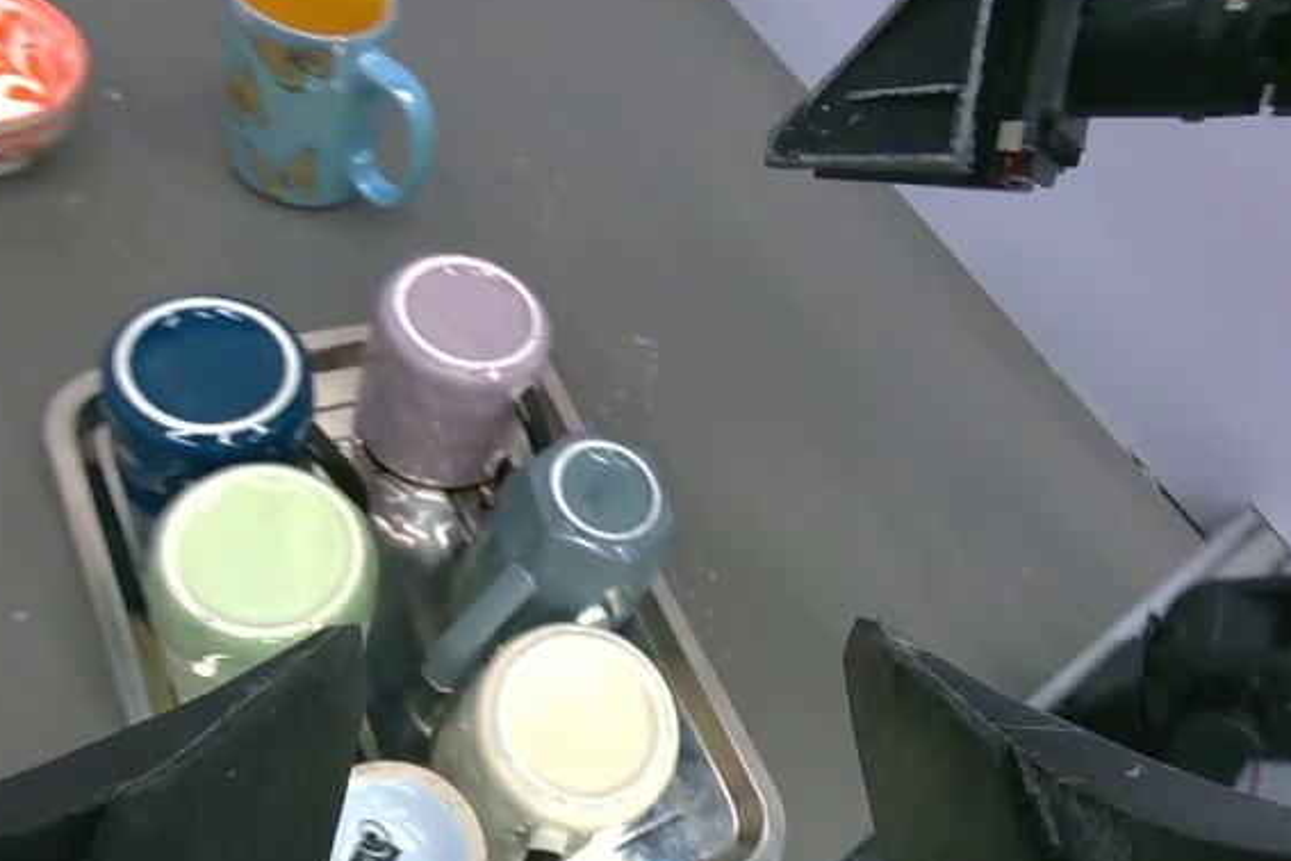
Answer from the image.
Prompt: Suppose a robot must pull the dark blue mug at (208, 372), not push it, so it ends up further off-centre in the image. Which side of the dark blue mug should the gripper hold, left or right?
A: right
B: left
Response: B

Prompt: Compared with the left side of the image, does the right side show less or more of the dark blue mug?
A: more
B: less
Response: B

